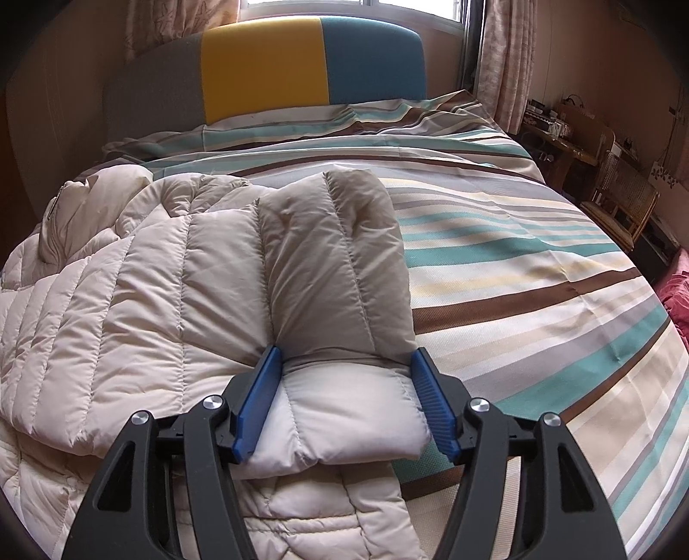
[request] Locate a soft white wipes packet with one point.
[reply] There isn't a soft white wipes packet in this view.
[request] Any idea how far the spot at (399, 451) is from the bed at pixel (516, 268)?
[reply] 16.2 centimetres.
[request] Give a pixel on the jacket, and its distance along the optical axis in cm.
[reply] (150, 280), 10.5 centimetres
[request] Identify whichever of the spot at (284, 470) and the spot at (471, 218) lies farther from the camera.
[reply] The spot at (471, 218).
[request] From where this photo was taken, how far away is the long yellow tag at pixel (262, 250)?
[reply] I don't see a long yellow tag.
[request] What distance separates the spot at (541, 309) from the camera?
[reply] 14.6 centimetres.
